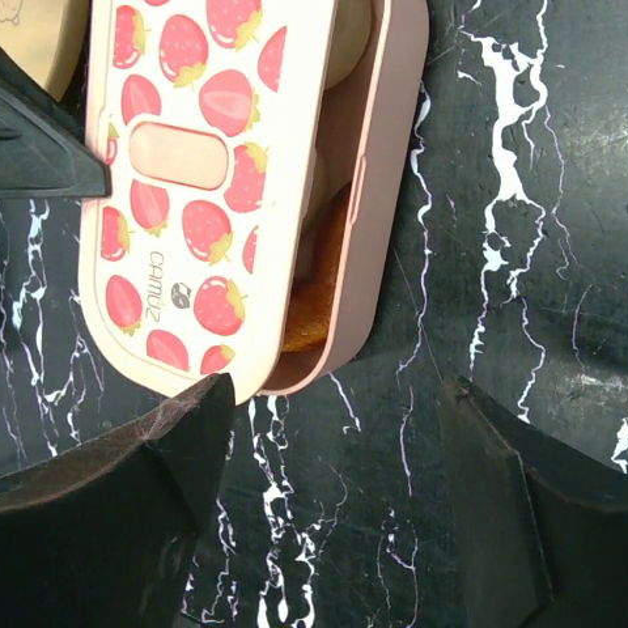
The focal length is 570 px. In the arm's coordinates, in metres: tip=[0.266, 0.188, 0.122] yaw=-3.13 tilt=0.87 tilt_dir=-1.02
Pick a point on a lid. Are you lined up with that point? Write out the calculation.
Lid: at (204, 94)
Where the gripper would land if lowered straight down: (471, 326)
Gap right in the image ≈ -0.070 m
Gap up in the image ≈ 0.087 m
Image right, in the arm's axes = (cos(yaw), sin(yaw)) = (cos(-3.13), sin(-3.13)) = (-1.000, -0.012)
Image up, in the arm's axes = (-sin(yaw), cos(yaw)) = (0.012, -1.000)
Move = gap right × image right + gap up × image up = -0.070 × (-1.000, -0.012) + 0.087 × (0.012, -1.000) = (0.071, -0.086) m
Goal = tip + move = (0.266, 0.188) + (0.071, -0.086) = (0.337, 0.102) m
Length of the move = √(0.071² + (-0.086)²) = 0.112 m
Lined up (within 0.02 m)? 0.112 ≥ 0.02, so no
